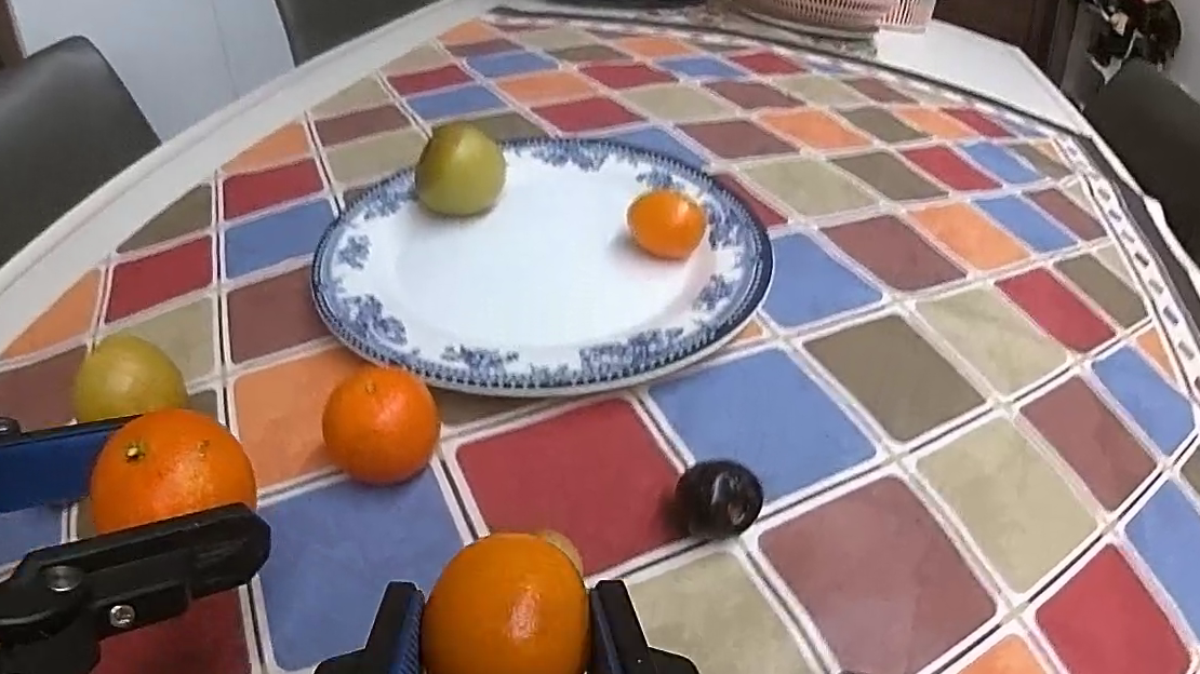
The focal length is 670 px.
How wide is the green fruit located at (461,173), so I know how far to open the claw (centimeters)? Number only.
4.5
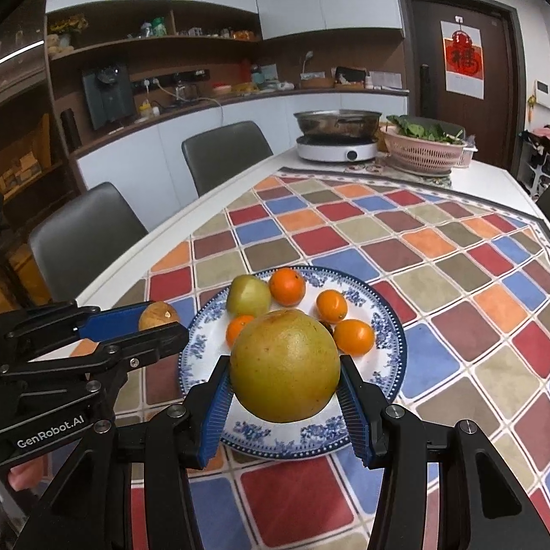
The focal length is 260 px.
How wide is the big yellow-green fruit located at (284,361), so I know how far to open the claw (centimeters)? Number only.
4.6
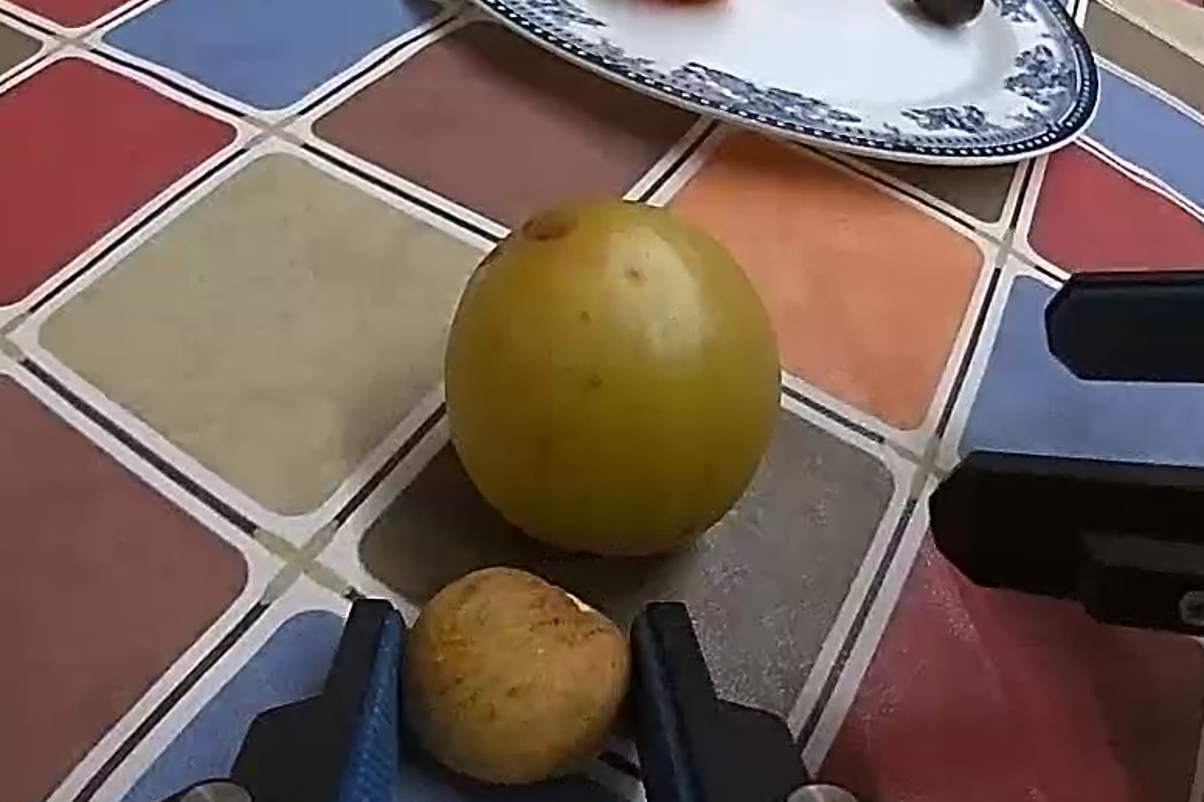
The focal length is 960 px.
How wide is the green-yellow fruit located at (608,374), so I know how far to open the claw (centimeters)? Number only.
4.4
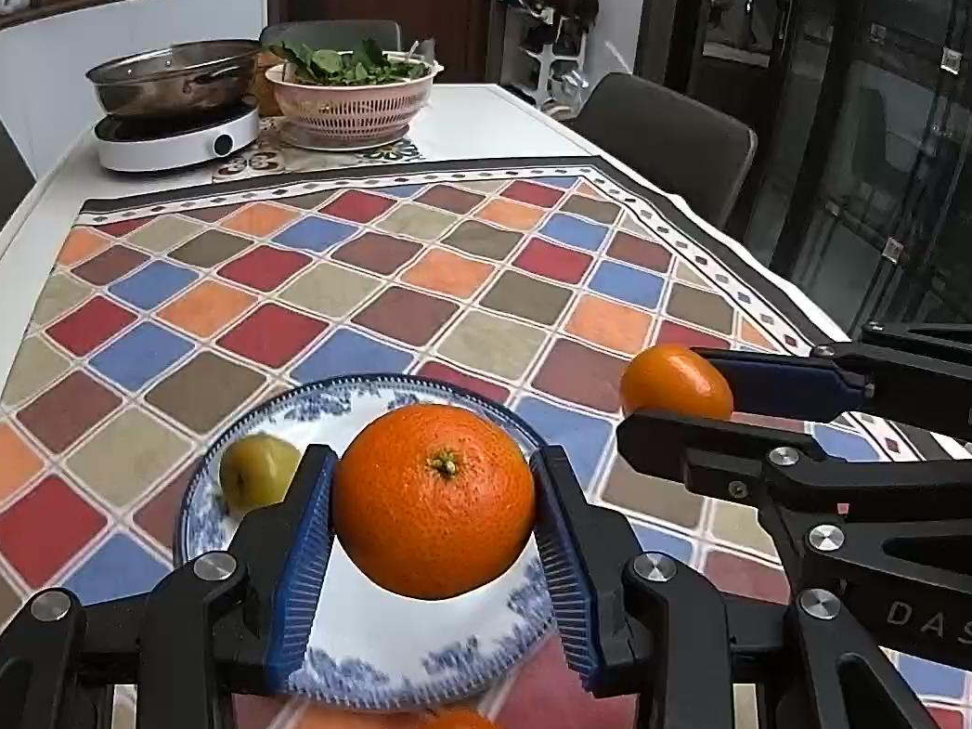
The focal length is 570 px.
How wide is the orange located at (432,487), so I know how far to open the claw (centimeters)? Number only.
3.7
